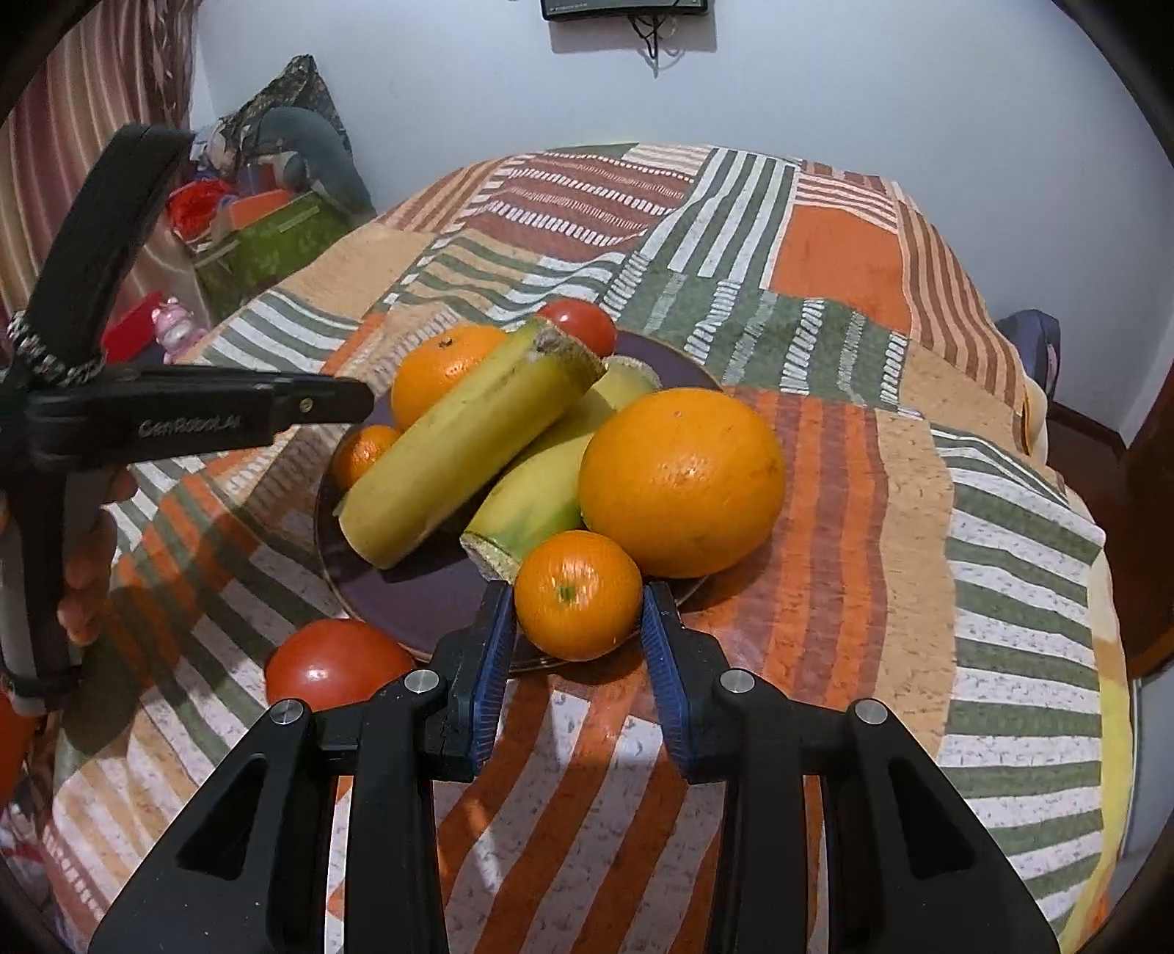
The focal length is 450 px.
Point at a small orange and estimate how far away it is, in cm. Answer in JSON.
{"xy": [578, 593], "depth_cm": 11.0}
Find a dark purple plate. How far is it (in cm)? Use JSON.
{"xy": [382, 595], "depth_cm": 16.1}
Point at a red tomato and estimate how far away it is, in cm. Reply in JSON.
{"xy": [580, 323], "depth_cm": 20.1}
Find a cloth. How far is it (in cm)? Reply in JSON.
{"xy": [844, 514], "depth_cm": 15.5}
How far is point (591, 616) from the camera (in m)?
0.109
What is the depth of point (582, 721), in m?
0.123
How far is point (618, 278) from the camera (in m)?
0.296
